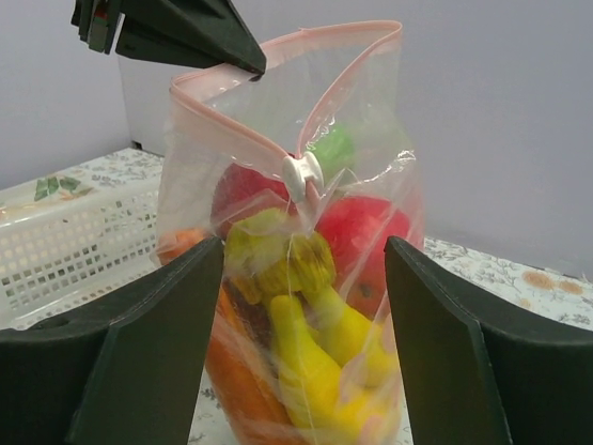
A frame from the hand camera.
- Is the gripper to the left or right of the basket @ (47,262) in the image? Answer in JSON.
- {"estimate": "right"}
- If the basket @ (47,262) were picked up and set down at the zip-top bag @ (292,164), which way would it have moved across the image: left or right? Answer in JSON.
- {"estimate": "right"}
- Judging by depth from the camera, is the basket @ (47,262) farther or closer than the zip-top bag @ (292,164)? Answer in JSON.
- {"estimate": "farther"}
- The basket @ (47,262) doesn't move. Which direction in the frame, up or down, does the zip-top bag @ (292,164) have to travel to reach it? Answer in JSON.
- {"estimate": "down"}
